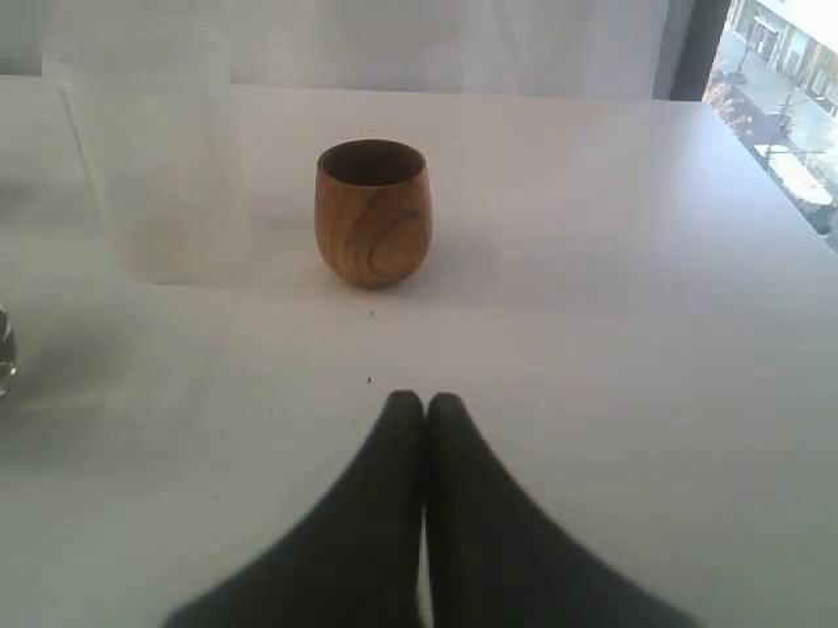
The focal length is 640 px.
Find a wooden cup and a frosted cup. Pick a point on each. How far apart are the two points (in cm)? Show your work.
Wooden cup: at (373, 190), depth: about 37.5 cm
Frosted cup: at (147, 92), depth: about 36.2 cm
Offset in the image plane: about 13.6 cm
Depth offset = 37.5 - 36.2 = 1.3 cm
Total distance = sqrt(offset in the image plane^2 + depth offset^2) = sqrt(13.6^2 + 1.3^2) = 13.7 cm
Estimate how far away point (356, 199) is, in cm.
37.8
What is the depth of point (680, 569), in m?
0.27
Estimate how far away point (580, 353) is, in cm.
38.1
